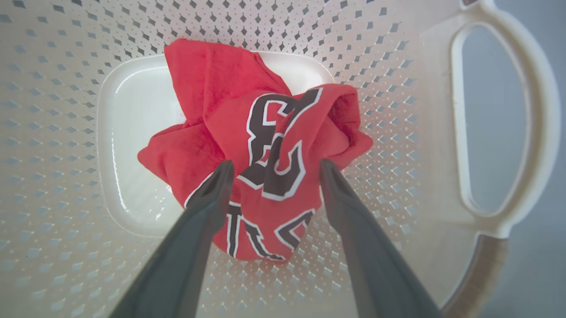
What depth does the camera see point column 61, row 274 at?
Around 14.4cm

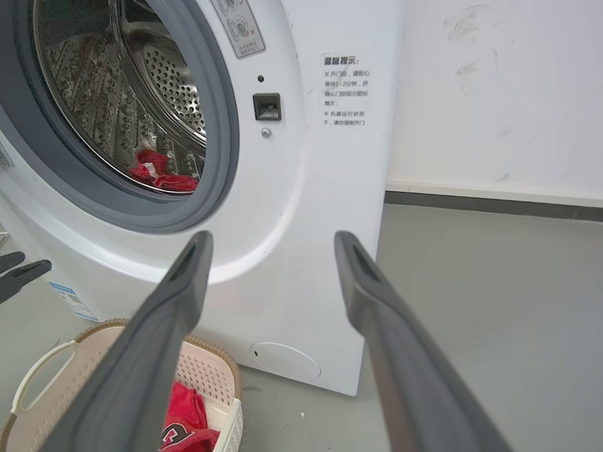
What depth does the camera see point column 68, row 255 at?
Around 46.1cm

